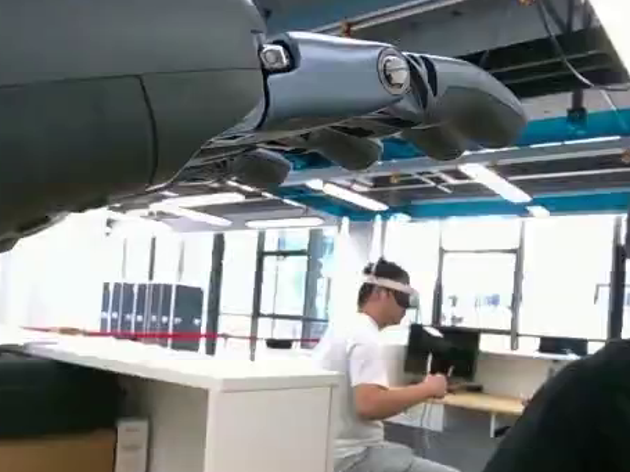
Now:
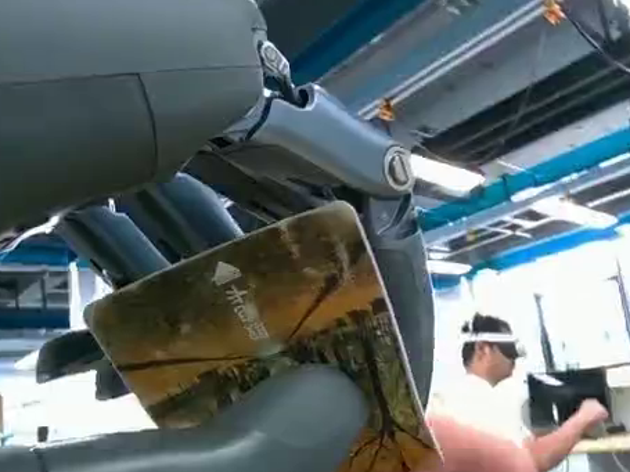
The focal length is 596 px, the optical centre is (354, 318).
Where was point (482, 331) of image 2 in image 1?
[383, 276]
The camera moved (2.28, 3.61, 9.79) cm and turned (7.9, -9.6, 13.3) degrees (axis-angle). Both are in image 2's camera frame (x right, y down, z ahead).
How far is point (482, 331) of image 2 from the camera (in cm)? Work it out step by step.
Same point in image 1: (383, 276)
Lens distortion: small
With the camera's turn undone = (383, 276) rotated by (-7.9, 9.6, -13.3) degrees = (483, 340)
Disparity in y = 340 - 331 = 9 px, too small to triangulate
Depth by eye ≈ 199.3 cm
